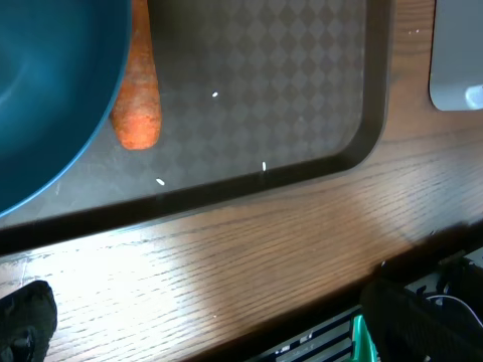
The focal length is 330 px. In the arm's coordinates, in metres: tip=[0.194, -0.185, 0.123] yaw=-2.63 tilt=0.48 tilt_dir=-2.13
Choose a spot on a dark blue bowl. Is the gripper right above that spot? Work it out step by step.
Dark blue bowl: pixel (4, 66)
Where the gripper would land: (120, 190)
Error right in the image ≈ -0.057 m
Error up in the image ≈ 0.073 m
Image right, in the arm's axes = (cos(yaw), sin(yaw)) = (cos(-2.63), sin(-2.63)) = (-0.872, -0.490)
Image up, in the arm's axes = (-sin(yaw), cos(yaw)) = (0.490, -0.872)
Move = error right × image right + error up × image up = -0.057 × (-0.872, -0.490) + 0.073 × (0.490, -0.872) = (0.085, -0.036) m
New position = tip + move = (0.194, -0.185) + (0.085, -0.036) = (0.279, -0.221) m
Length of the move = √(0.085² + (-0.036)²) = 0.092 m
Lined up (within 0.02 m)? 0.092 ≥ 0.02, so no
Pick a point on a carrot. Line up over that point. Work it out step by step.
Carrot: pixel (136, 115)
Where the gripper would land: (120, 190)
Error right in the image ≈ 0.005 m
Error up in the image ≈ 0.049 m
Image right, in the arm's axes = (cos(yaw), sin(yaw)) = (cos(-2.63), sin(-2.63)) = (-0.872, -0.490)
Image up, in the arm's axes = (-sin(yaw), cos(yaw)) = (0.490, -0.872)
Move = error right × image right + error up × image up = 0.005 × (-0.872, -0.490) + 0.049 × (0.490, -0.872) = (0.020, -0.045) m
New position = tip + move = (0.194, -0.185) + (0.020, -0.045) = (0.214, -0.230) m
Length of the move = √(0.020² + (-0.045)²) = 0.049 m
Lined up already (within 0.02 m)? 0.049 ≥ 0.02, so no
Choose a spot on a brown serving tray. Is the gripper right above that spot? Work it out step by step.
Brown serving tray: pixel (272, 65)
Where the gripper would land: (120, 190)
Error right in the image ≈ 0.111 m
Error up in the image ≈ 0.083 m
Image right, in the arm's axes = (cos(yaw), sin(yaw)) = (cos(-2.63), sin(-2.63)) = (-0.872, -0.490)
Image up, in the arm's axes = (-sin(yaw), cos(yaw)) = (0.490, -0.872)
Move = error right × image right + error up × image up = 0.111 × (-0.872, -0.490) + 0.083 × (0.490, -0.872) = (-0.056, -0.127) m
New position = tip + move = (0.194, -0.185) + (-0.056, -0.127) = (0.138, -0.312) m
Length of the move = √((-0.056)² + (-0.127)²) = 0.139 m
Lined up (within 0.02 m)? 0.139 ≥ 0.02, so no
